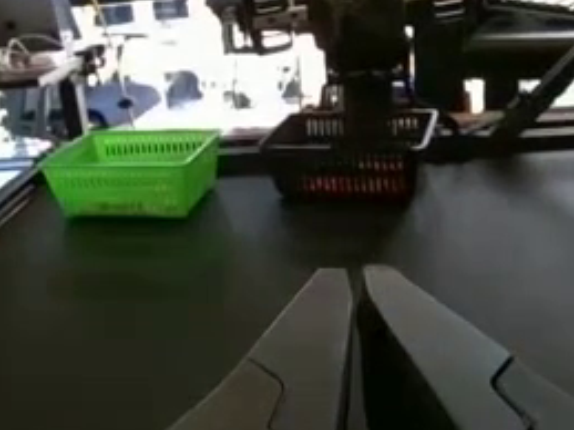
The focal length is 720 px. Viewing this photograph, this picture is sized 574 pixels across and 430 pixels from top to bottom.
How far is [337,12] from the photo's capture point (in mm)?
665

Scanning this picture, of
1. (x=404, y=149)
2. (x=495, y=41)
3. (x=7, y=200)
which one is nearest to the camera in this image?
(x=404, y=149)

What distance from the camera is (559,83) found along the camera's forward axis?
0.71 m

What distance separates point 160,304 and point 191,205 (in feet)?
0.59

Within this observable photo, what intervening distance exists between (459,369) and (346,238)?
518mm

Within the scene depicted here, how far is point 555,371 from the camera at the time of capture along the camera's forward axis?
1.324 ft

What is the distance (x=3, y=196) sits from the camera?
708mm

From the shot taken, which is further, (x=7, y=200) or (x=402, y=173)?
(x=7, y=200)

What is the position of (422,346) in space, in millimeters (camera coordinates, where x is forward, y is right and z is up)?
(77, 14, -14)

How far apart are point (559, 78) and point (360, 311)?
692 mm

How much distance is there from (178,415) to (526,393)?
1.140 ft

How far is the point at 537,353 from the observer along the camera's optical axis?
0.42 meters

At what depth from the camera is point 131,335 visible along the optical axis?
474 millimetres

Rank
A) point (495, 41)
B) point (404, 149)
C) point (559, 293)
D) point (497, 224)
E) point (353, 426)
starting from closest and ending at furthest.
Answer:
point (353, 426) → point (559, 293) → point (497, 224) → point (404, 149) → point (495, 41)

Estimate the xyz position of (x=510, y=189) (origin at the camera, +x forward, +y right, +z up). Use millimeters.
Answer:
(656, 202, 24)

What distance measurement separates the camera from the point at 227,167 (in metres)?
0.77

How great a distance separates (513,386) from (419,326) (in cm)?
1.6

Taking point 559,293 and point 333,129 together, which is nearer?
point 559,293

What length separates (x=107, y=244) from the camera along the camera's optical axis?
2.030 feet

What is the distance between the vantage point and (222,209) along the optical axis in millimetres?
669

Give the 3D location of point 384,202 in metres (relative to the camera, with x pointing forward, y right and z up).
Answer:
(0.653, 0.088, 0.012)

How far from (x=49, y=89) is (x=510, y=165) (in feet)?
6.33

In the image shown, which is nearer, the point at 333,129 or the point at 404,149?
the point at 404,149
